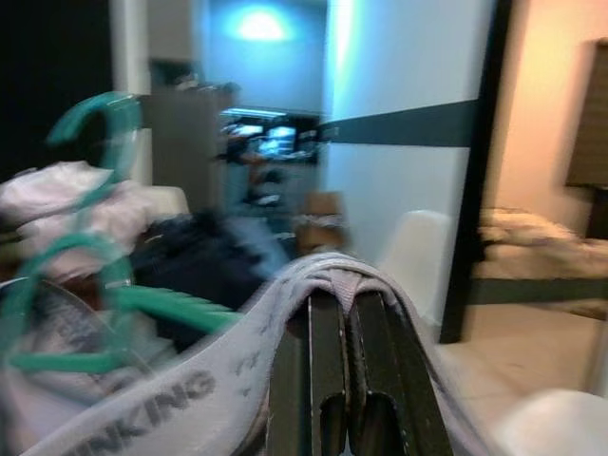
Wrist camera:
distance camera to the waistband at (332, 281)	9.0 centimetres
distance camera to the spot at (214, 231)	96.4 centimetres
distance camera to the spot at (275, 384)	7.2 centimetres
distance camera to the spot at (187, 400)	11.9 centimetres
